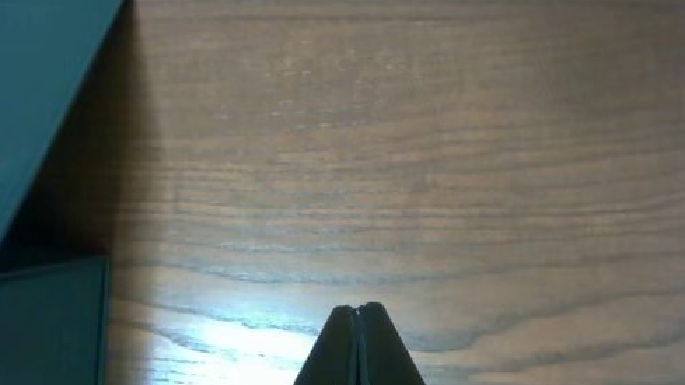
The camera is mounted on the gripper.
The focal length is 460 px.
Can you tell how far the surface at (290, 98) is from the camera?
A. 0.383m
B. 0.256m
B.
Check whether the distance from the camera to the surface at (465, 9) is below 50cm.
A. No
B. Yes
B.
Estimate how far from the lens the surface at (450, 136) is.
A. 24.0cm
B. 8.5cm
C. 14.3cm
A.
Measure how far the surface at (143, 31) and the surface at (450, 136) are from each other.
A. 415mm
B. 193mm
B.
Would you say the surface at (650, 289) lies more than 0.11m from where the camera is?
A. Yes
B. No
A.
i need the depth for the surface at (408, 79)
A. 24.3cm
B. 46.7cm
A.
